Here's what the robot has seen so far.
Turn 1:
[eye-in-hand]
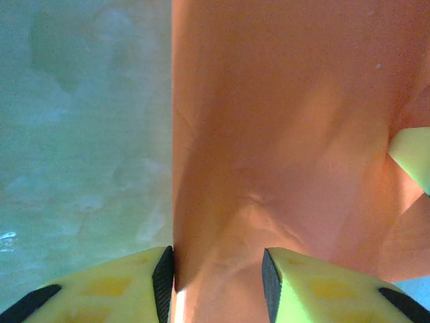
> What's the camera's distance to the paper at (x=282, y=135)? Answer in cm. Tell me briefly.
Looks like 11.5 cm.
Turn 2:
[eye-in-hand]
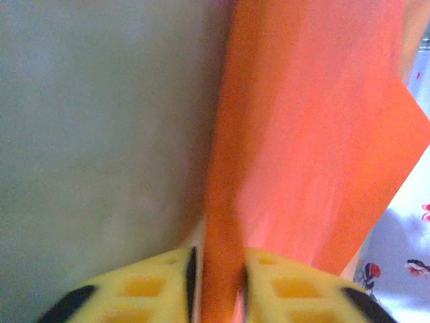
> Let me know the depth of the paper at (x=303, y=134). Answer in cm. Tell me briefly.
Approximately 14.3 cm.
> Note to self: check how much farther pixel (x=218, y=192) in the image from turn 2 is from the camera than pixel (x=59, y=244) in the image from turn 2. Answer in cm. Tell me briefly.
Around 3.8 cm deeper.
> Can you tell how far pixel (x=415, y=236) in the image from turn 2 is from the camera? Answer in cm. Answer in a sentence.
That's 58.1 cm.
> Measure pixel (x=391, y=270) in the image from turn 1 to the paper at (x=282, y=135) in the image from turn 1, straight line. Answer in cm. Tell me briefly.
roughly 15.1 cm
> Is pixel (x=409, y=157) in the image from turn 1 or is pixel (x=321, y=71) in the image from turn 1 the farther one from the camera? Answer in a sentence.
I think pixel (x=409, y=157) in the image from turn 1.
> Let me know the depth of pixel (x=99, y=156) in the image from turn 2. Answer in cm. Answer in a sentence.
I'd say 6.6 cm.
